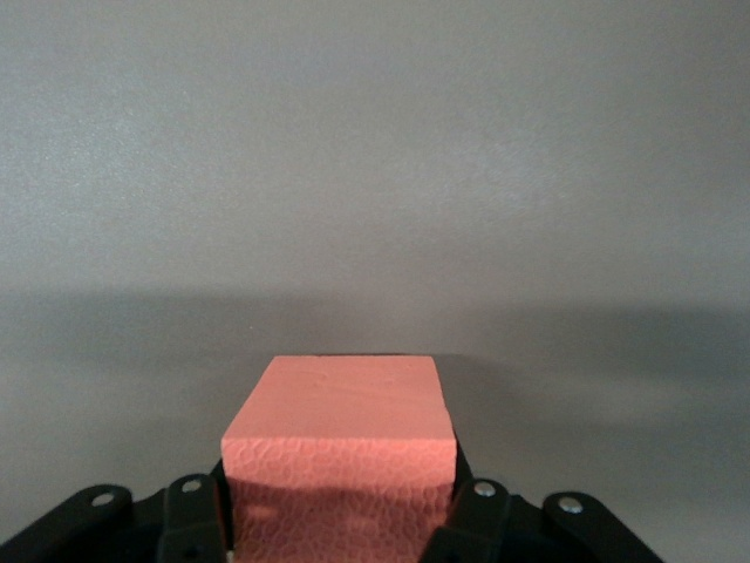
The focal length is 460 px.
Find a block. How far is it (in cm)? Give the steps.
Position in the image: (340, 445)
Edges: (224, 459), (455, 459)
Size in pixels = 455 - 224 = 231 px
True size ≈ 5.8 cm
Distance from the camera = focal length · true size / size in pixels = 460 · 5.8 / 231 = 11.5 cm
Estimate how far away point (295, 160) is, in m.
0.186
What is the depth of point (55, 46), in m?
0.178
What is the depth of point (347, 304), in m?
0.192
